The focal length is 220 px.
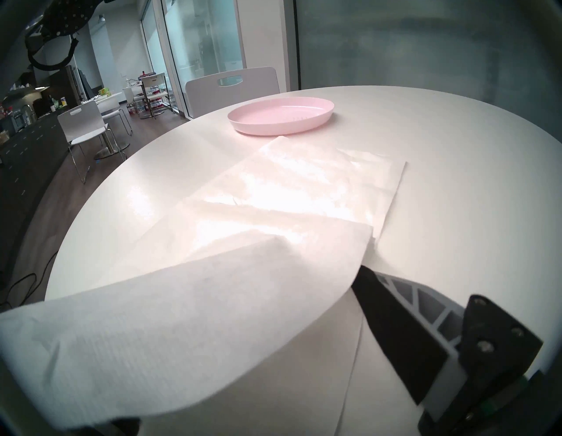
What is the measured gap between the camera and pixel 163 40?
9.748ft

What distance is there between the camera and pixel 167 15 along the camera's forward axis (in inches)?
100.43

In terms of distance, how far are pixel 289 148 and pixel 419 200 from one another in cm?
16.1

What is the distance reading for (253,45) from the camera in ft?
4.042

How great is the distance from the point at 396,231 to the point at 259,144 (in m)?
0.215

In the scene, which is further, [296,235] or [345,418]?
[296,235]

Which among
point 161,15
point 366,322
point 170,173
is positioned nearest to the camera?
point 366,322

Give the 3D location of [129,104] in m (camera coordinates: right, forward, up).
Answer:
(-3.698, 4.741, 2.692)

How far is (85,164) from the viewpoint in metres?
2.653

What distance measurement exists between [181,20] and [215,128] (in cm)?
317.4

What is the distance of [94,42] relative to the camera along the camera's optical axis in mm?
3670

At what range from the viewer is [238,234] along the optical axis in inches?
5.84

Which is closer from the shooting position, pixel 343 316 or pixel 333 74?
pixel 343 316

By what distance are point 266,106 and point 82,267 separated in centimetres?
40.9

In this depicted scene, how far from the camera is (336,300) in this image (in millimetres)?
100

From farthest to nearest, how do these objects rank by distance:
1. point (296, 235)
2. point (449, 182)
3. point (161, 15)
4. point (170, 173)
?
point (161, 15)
point (170, 173)
point (449, 182)
point (296, 235)

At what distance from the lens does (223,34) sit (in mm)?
1670

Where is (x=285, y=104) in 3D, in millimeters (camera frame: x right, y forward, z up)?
(16, 428, 224)

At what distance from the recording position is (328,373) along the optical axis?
3.22 inches

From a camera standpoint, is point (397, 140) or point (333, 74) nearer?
point (397, 140)

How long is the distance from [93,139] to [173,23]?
2.725 meters

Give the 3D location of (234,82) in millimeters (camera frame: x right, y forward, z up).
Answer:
(-216, 1001, 641)

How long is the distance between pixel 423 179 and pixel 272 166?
0.152 meters
